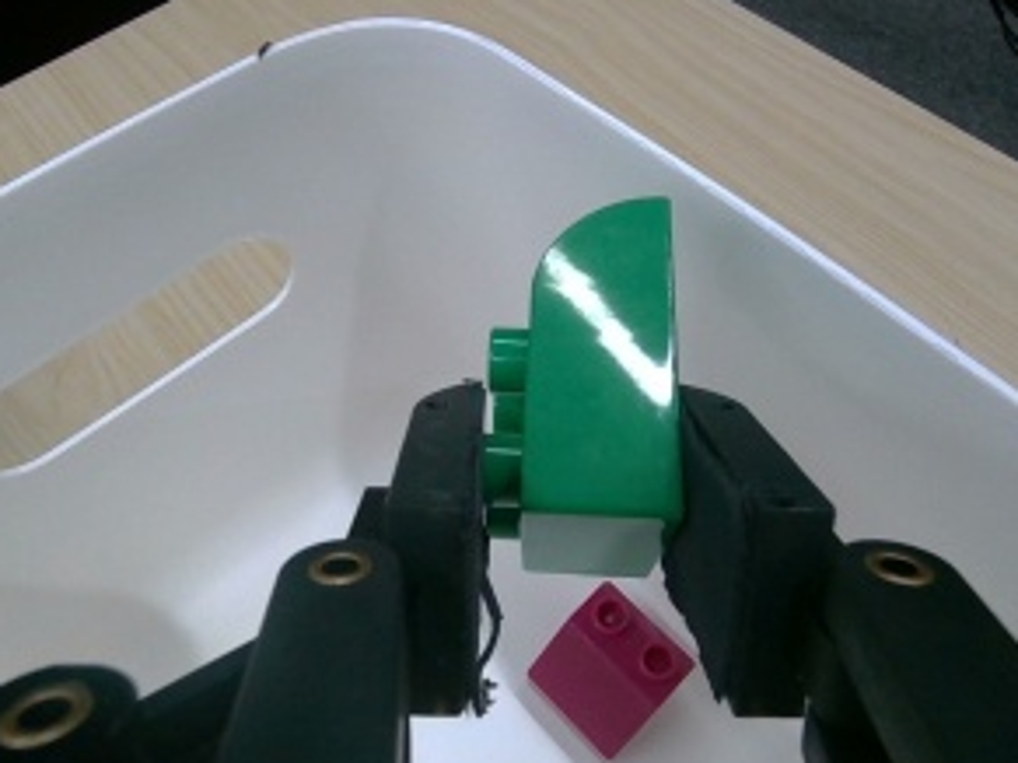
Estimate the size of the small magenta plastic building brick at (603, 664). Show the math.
Actual span ≈ 3.0 cm
Endpoints: (564, 625), (650, 712)
Apparent span = √((650 - 564)² + (712 - 625)²) = 122 px
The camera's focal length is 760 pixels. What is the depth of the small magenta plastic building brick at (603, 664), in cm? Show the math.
Depth = focal length × actual span / apparent span = 760 × 3.0 / 122 = 18.7 cm
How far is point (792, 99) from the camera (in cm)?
34.4
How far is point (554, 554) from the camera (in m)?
0.098
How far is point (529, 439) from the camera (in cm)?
9.2
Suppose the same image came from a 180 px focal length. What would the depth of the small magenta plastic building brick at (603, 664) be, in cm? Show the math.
Depth = focal length × actual span / apparent span = 180 × 3.0 / 122 = 4.4 cm
